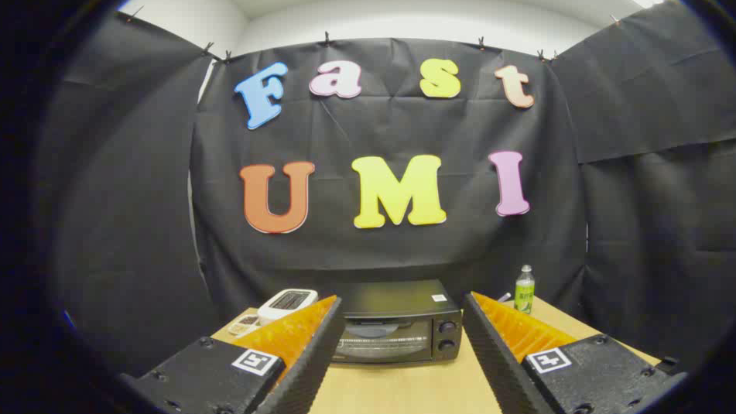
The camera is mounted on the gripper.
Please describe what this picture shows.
A gripper with two orange and black fingers faces a wooden table holding a black oven-like appliance, a white device and a bottle, in front of dark fabric decorated with colourful letters.
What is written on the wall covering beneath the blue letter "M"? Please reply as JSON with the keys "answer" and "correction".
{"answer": null, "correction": "The letter M is yellow, not blue, and nothing is written on the covering beneath it."}
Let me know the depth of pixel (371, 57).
around 102.4 cm
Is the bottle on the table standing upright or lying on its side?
The bottle is standing upright.
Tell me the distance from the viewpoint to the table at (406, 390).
around 39.7 cm
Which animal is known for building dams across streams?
The beaver.
